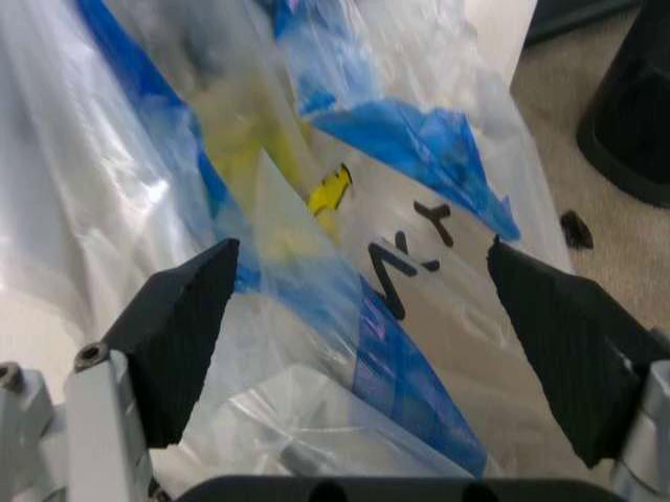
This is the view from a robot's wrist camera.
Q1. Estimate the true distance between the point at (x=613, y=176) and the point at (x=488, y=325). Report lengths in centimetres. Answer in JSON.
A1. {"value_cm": 35.4}

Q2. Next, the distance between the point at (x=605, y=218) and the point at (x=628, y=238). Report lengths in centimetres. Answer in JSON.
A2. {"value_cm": 4.4}

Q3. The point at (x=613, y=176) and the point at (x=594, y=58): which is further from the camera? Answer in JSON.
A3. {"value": "point at (x=594, y=58)"}

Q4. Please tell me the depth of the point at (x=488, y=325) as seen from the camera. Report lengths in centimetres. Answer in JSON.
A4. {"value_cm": 56.8}

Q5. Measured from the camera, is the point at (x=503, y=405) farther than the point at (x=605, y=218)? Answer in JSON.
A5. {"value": false}

